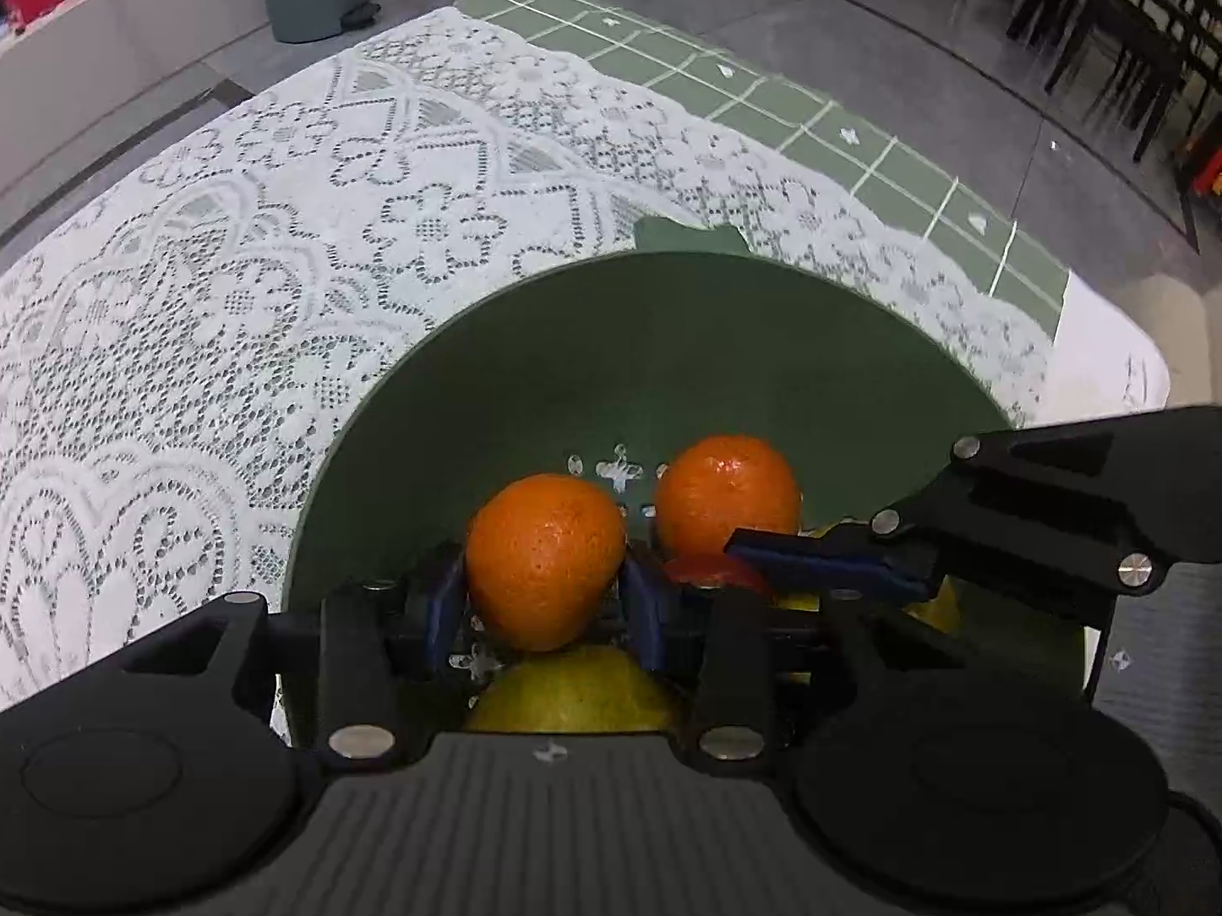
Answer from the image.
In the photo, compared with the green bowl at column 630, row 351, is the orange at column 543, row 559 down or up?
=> Down
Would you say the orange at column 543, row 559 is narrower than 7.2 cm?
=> Yes
